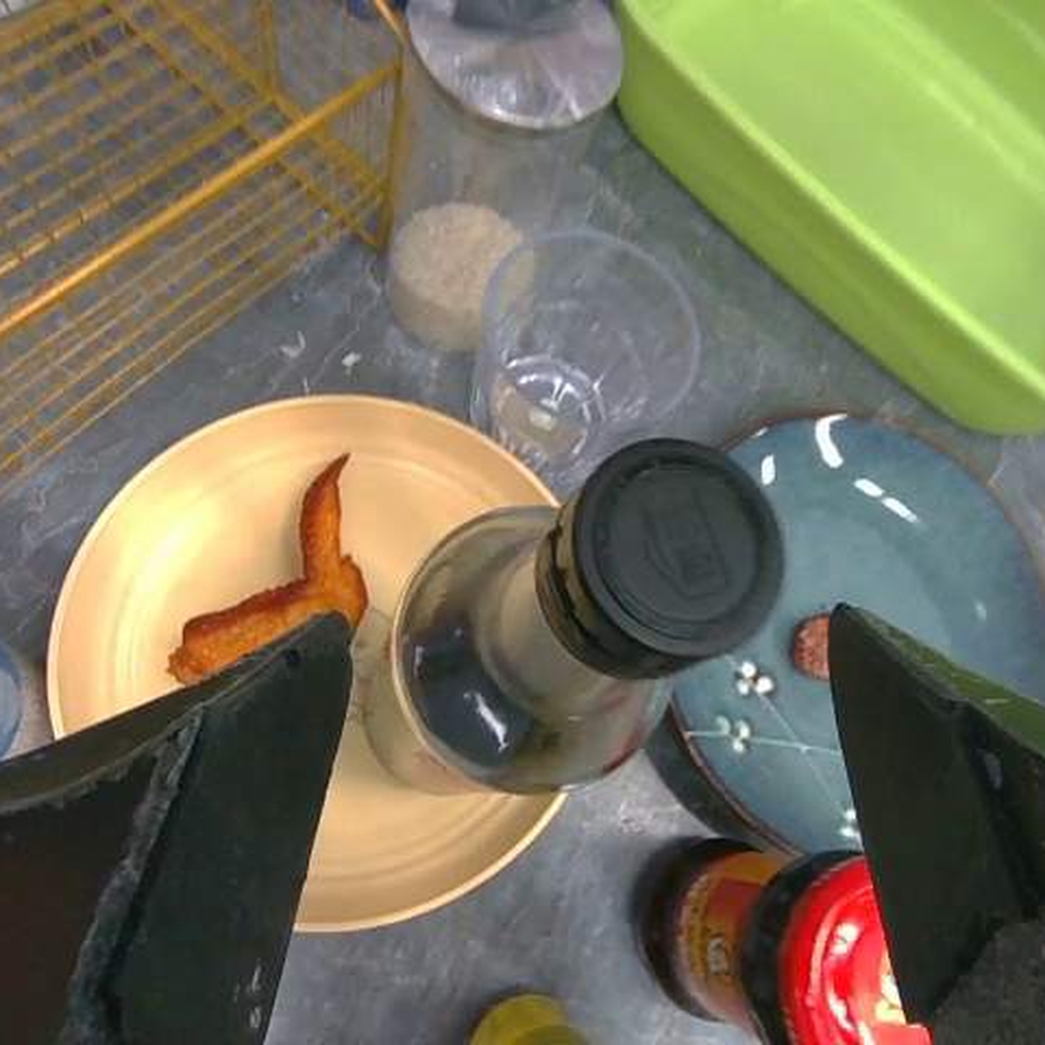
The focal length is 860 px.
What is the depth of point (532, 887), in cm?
33.5
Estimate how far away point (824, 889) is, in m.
0.232
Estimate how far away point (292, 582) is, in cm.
32.4
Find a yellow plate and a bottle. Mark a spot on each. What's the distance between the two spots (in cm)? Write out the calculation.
Yellow plate: pixel (197, 534), depth ≈ 32.9 cm
Bottle: pixel (545, 621), depth ≈ 12.5 cm
Offset in the image plane ≈ 14.8 cm
Depth offset = 32.9 − 12.5 = 20.4 cm
Distance = √(offset in the image plane² + depth offset²) = √(14.8² + 20.4²) = 25.2 cm
